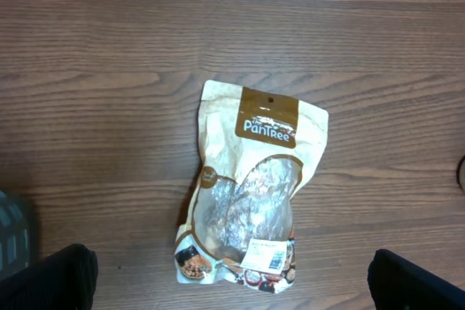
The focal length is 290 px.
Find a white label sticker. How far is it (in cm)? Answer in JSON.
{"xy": [266, 256], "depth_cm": 31.1}
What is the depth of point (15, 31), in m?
0.304
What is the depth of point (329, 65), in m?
0.358
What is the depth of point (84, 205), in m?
0.319
